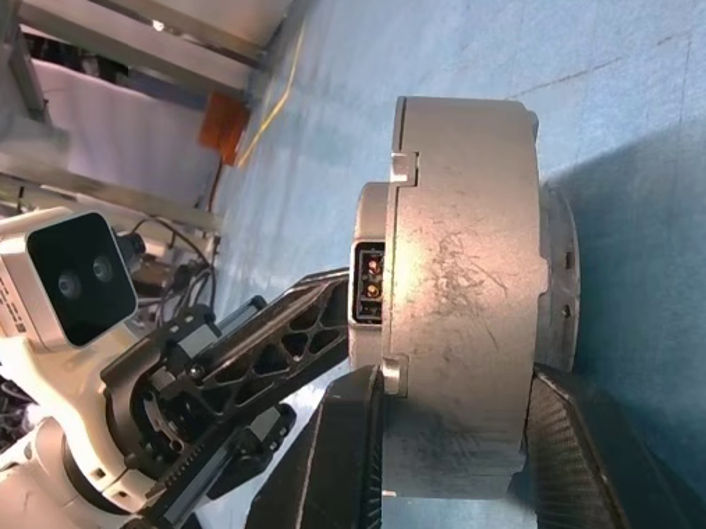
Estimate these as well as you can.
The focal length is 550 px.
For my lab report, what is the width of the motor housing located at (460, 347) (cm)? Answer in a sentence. To grasp the motor housing located at (460, 347), the gripper must open about 4.4 cm.
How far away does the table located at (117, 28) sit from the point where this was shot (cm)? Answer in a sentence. The table located at (117, 28) has a depth from the camera of 88.9 cm.
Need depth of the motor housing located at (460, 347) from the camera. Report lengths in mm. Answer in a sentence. From the viewpoint of this photo, the motor housing located at (460, 347) is 91 mm away.
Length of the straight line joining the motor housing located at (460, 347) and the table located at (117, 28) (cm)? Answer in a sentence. The distance separating the motor housing located at (460, 347) and the table located at (117, 28) is roughly 104.2 cm.
